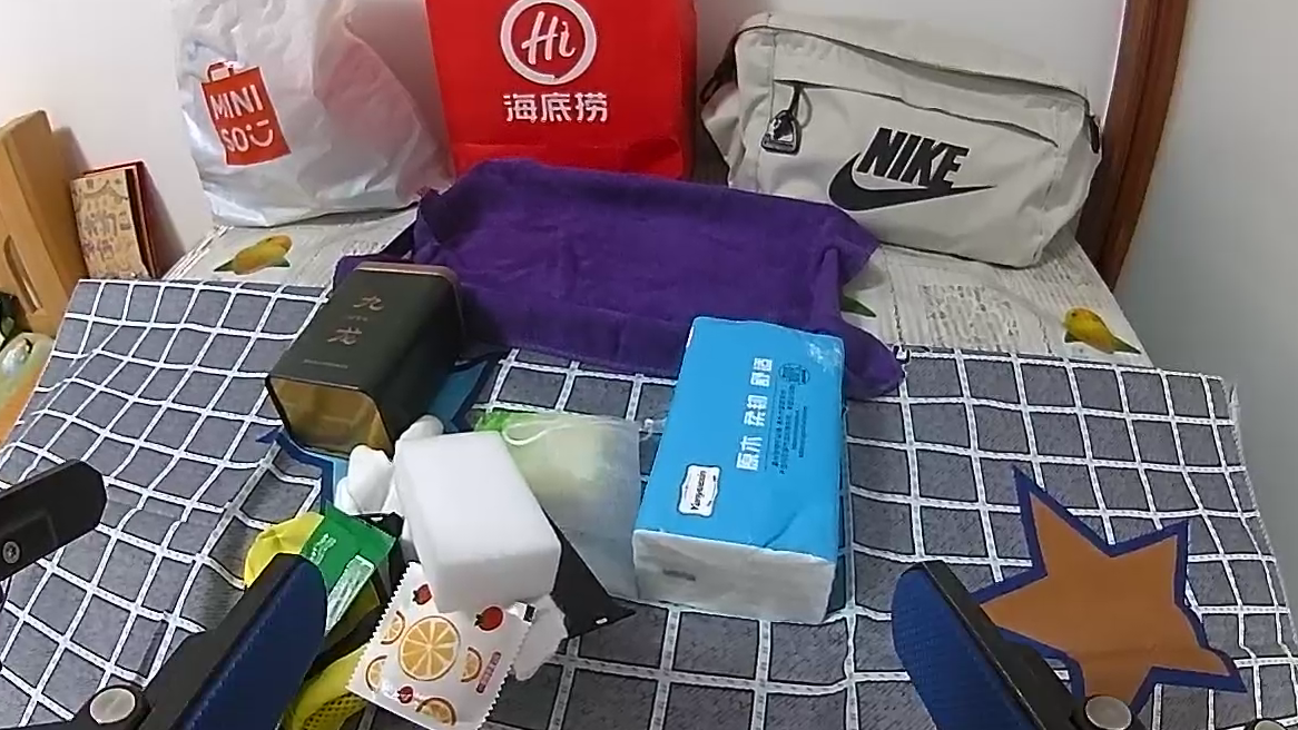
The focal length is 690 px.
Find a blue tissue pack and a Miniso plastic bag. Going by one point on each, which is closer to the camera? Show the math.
Blue tissue pack: at (738, 522), depth: about 28.0 cm
Miniso plastic bag: at (300, 125), depth: about 53.6 cm
Depths: 28.0 < 53.6
Closer: blue tissue pack
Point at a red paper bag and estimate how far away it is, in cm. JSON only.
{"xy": [559, 9], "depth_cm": 52.3}
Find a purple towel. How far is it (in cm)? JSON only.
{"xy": [571, 260], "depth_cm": 54.4}
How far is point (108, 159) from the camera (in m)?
0.813
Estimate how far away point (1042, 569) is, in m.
0.303
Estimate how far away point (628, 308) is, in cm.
48.7
